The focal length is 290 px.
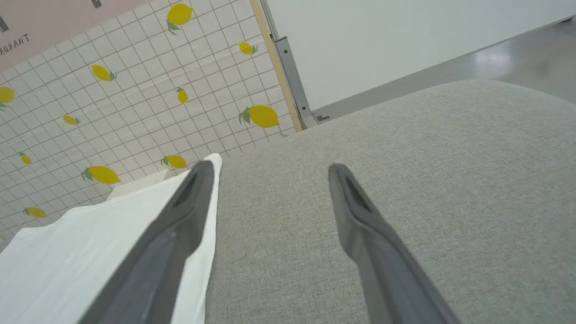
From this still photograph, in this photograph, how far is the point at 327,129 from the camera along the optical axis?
394mm

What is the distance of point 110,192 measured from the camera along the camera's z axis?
0.997 m

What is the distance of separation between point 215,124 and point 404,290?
88.7cm

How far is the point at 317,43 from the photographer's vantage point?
3.206 ft

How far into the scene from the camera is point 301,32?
951mm

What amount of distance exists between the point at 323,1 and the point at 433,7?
376mm

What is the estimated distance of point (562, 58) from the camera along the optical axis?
983 millimetres

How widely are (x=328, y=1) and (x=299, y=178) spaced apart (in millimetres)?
807

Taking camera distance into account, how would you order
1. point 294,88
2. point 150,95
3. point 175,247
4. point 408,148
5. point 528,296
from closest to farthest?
point 175,247 → point 528,296 → point 408,148 → point 150,95 → point 294,88

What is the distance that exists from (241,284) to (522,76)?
3.783 feet

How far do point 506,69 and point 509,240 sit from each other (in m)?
1.105

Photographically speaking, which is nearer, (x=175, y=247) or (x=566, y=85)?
(x=175, y=247)

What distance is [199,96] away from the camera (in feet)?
2.779

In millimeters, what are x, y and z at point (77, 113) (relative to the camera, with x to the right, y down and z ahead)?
(-651, -147, 828)

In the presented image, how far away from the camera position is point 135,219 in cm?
35.5

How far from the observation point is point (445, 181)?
254mm

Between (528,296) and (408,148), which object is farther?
(408,148)

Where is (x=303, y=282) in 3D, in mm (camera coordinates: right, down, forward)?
(11, 86, 215)

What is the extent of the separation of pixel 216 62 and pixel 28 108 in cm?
60.7

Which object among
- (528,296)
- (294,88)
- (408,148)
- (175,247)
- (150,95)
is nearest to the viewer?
(175,247)

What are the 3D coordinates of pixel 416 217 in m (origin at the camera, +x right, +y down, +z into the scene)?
(0.098, 0.042, 0.233)

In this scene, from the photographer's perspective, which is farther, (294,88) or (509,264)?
(294,88)

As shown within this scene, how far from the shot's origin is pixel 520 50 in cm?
109.3
